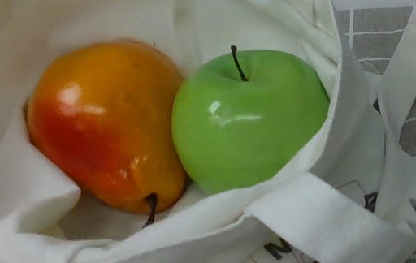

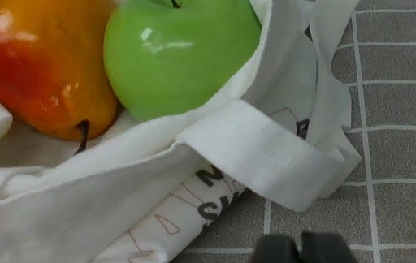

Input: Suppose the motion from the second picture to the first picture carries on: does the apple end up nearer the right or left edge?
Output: right
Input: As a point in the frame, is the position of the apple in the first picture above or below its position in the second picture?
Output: below
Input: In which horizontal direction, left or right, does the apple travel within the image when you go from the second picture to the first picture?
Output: right
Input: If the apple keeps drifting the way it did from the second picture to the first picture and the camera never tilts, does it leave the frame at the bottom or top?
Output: bottom
